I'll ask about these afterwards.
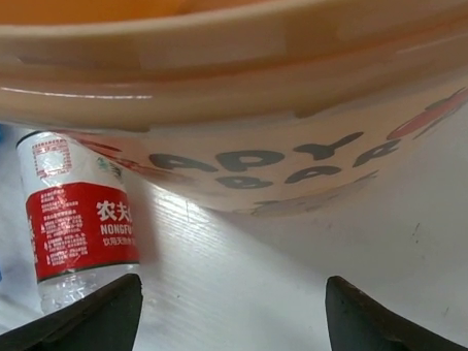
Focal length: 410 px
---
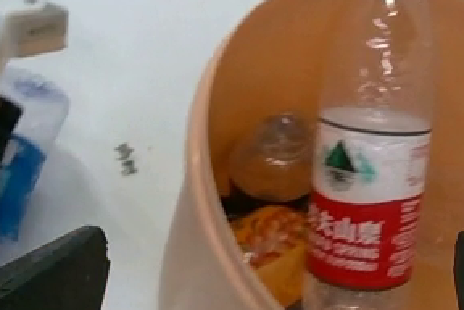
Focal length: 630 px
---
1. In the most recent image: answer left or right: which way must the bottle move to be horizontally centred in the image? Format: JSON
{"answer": "left"}
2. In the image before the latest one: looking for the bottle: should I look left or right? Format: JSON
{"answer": "left"}
